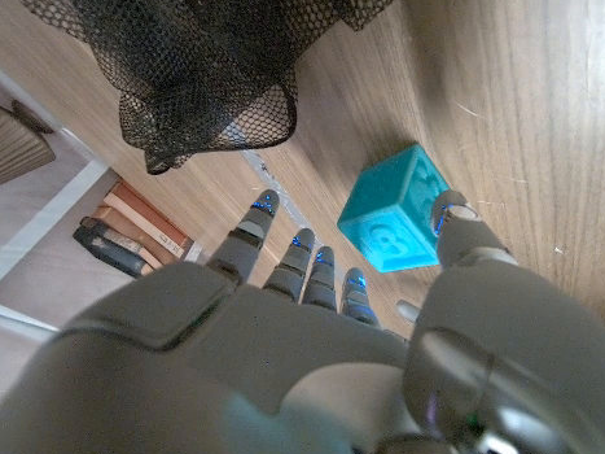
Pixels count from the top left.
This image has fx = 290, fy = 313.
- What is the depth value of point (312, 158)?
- 9.4 in
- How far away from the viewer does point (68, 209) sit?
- 15.4 in
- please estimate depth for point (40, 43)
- 11.6 in
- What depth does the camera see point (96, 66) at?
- 11.1 in
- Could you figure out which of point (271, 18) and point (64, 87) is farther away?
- Point (64, 87)
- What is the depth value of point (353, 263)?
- 13.3 in
